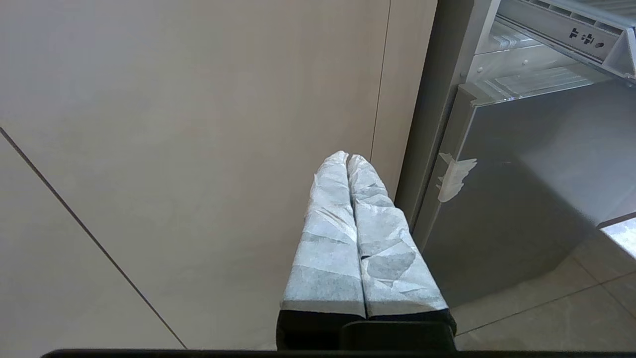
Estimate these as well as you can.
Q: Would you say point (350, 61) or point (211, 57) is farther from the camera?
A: point (350, 61)
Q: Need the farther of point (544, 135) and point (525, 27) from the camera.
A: point (544, 135)
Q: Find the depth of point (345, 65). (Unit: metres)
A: 0.415 m
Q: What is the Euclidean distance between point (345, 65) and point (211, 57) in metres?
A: 0.161 m
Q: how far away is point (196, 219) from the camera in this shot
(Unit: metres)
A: 0.514 m
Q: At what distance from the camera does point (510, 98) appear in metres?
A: 0.435 m
